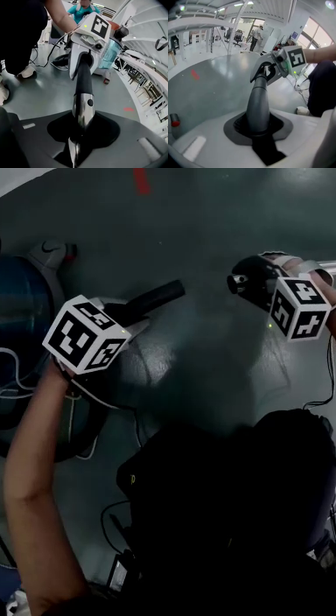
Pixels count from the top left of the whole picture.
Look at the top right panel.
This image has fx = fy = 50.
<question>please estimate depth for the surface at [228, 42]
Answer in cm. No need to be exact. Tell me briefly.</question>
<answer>The surface at [228, 42] is at a depth of 277 centimetres.</answer>
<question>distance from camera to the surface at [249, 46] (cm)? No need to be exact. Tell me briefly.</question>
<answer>The surface at [249, 46] sits 314 centimetres from the camera.</answer>
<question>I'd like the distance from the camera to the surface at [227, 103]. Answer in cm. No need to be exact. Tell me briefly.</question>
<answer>In this image, the depth of the surface at [227, 103] is roughly 20 centimetres.</answer>
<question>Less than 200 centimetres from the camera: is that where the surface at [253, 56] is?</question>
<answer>Yes</answer>
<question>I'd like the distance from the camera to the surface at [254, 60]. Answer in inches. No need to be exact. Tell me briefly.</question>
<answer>The depth of the surface at [254, 60] is 25 inches.</answer>
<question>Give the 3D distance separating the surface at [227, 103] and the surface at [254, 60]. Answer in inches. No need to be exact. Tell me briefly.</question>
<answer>Straight-line distance, the surface at [227, 103] to the surface at [254, 60]: 24 inches.</answer>
